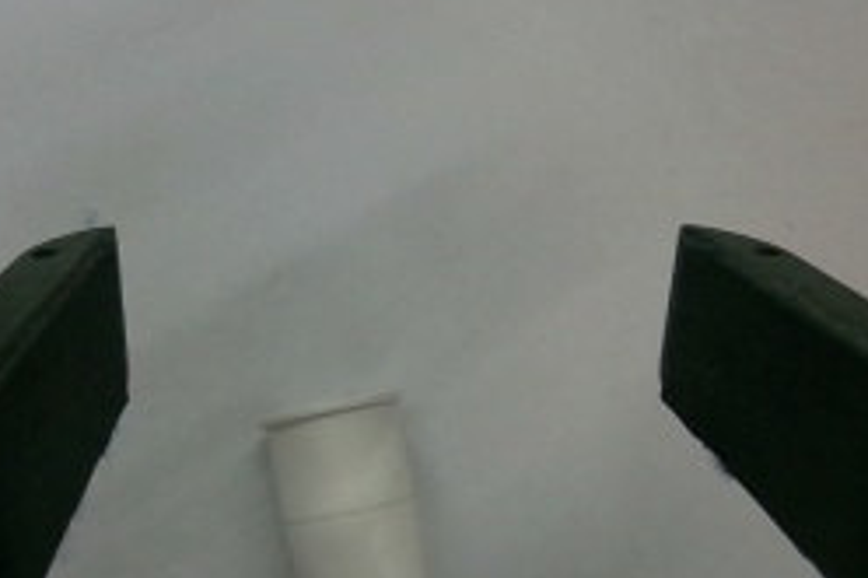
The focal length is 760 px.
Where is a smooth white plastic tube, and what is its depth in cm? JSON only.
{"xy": [337, 446], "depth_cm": 12.8}
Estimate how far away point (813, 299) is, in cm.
7.5
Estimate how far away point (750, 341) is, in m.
0.08
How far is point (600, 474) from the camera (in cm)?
15.0
